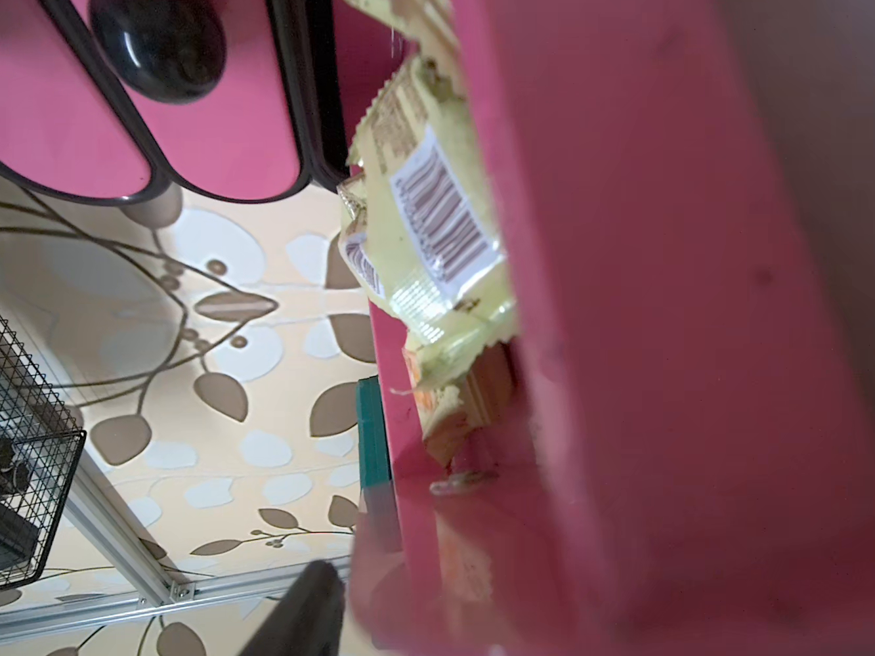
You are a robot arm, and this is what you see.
By how much should the gripper move forward to bring its tips level with the round black knob at (153, 19)? Use millimeters. Answer: It's 73 millimetres.
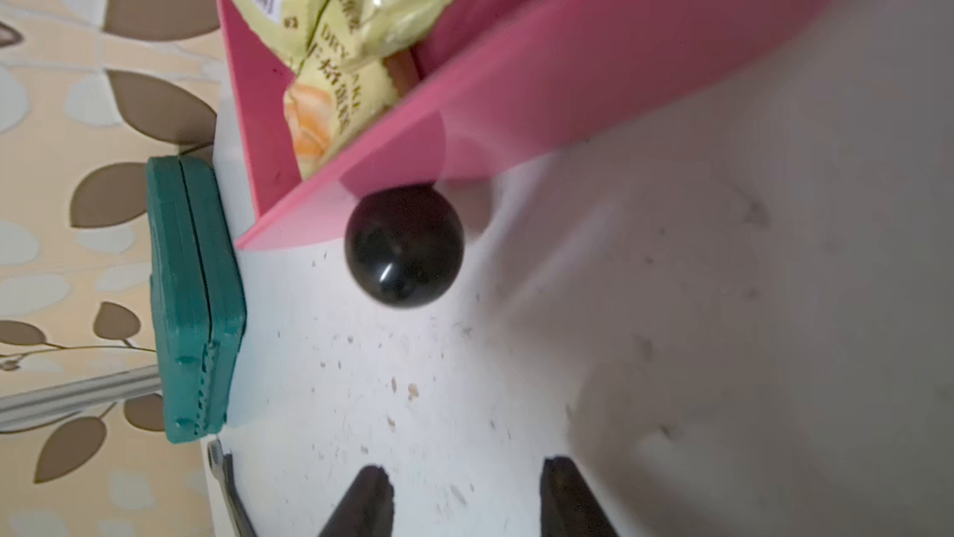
By how much should the gripper move forward to bring its tips level with the round black knob? Use millimeters. Answer: It's 23 millimetres.
